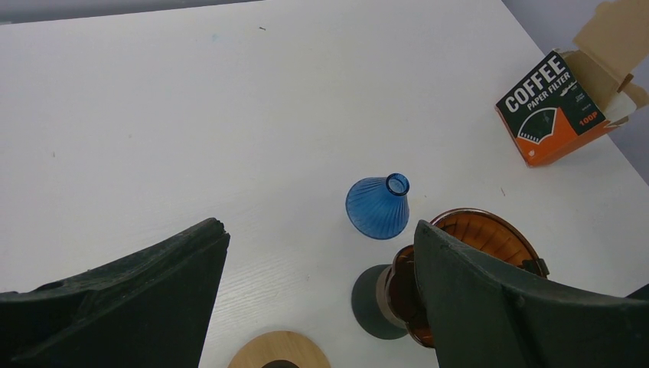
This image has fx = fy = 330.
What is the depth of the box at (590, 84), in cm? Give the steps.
Real span ≈ 13.7 cm
Endpoints: (558, 51), (625, 121)
Apparent span = √((625 − 558)² + (121 − 51)²) = 97 px
Depth = focal length × real span ÷ apparent span = 330 × 13.7 ÷ 97 = 46.6 cm
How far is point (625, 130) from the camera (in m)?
0.65
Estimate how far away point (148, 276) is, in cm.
8.7
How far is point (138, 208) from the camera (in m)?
0.42
